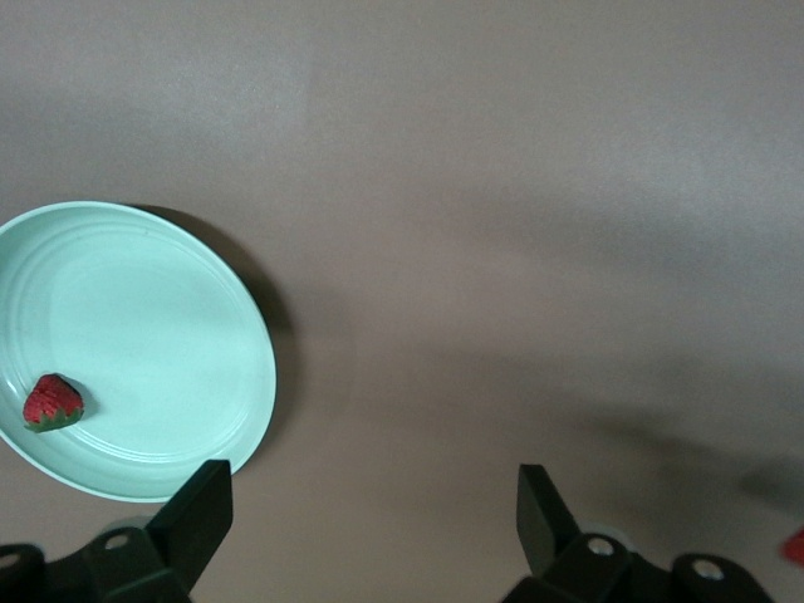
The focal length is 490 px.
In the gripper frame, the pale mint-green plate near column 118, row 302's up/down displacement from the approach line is 5.3 cm up.
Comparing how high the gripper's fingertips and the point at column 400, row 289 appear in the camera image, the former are lower.
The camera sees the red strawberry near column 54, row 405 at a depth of 30.8 cm.
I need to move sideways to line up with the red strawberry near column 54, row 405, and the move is 21.4 cm to the left.
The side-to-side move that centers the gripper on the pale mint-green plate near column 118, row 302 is 17.1 cm to the left.
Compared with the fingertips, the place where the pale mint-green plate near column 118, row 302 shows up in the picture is higher.
